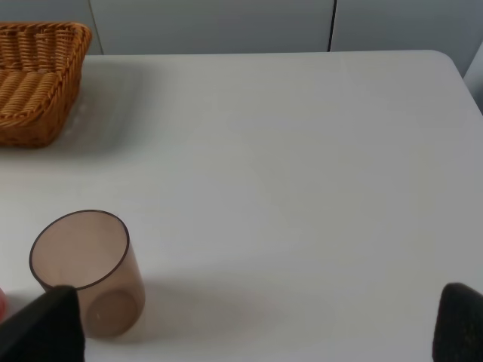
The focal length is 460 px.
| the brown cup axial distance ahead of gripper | 0.234 m |
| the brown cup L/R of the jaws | Left |
